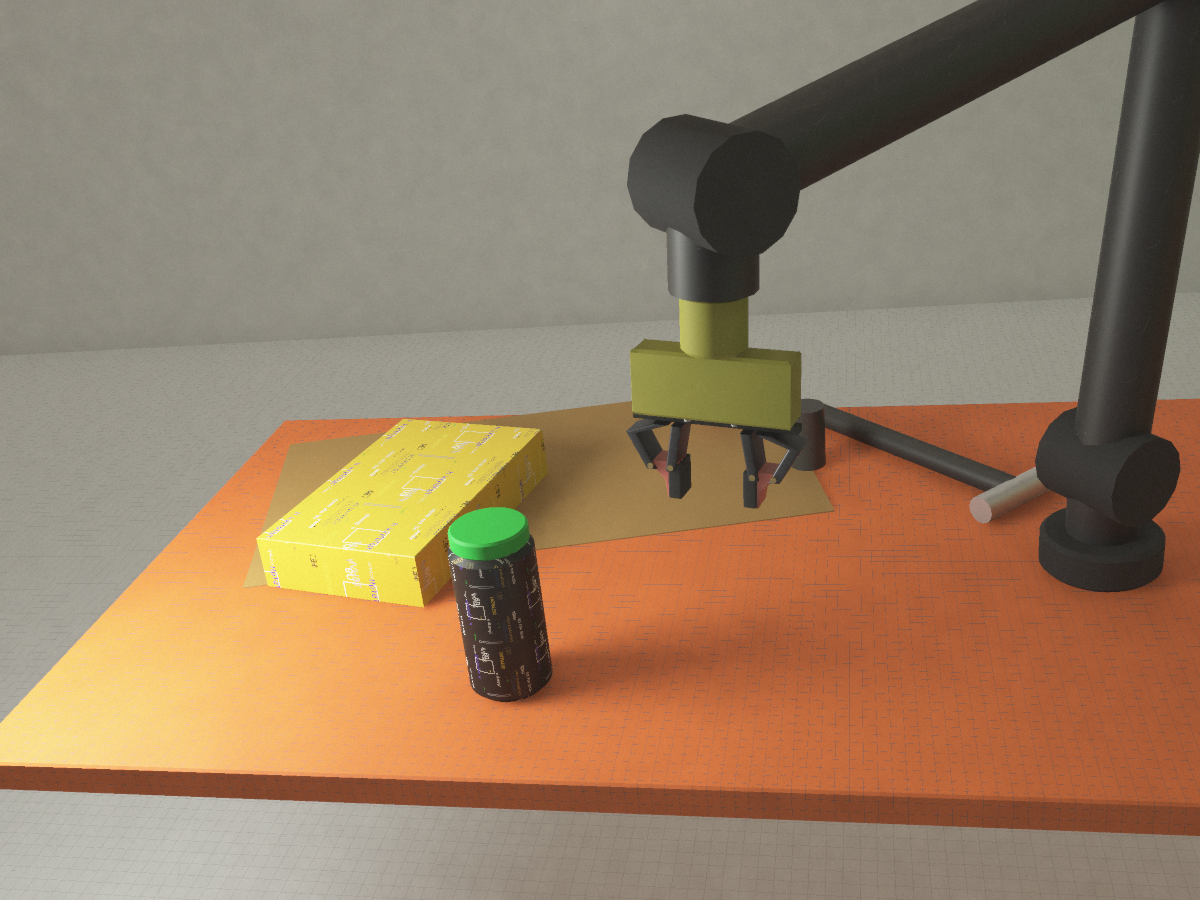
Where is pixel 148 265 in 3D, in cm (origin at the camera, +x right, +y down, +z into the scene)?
(-137.9, -56.4, 394.1)

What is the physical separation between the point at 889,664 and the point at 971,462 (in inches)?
12.95

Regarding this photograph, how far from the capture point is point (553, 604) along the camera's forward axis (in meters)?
1.180

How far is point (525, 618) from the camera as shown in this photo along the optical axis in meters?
1.020

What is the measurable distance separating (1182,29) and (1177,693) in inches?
19.41

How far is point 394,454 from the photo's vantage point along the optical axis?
4.538 ft

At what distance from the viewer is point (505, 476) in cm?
133.1

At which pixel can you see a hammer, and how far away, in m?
(945, 463), 1.313 m

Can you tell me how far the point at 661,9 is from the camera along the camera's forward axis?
11.240ft

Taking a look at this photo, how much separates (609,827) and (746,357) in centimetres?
117.3

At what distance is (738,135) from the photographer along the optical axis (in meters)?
0.781

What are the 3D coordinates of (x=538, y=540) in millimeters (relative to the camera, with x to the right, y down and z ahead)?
(-62, 91, 1291)

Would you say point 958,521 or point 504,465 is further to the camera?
point 504,465

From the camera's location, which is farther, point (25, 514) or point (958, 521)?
point (25, 514)

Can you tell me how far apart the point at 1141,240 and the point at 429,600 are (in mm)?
685

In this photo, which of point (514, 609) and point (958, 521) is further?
point (958, 521)

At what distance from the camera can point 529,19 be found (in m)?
3.481

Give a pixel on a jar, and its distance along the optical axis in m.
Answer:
(499, 603), 1.005 m

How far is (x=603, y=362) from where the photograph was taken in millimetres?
3542
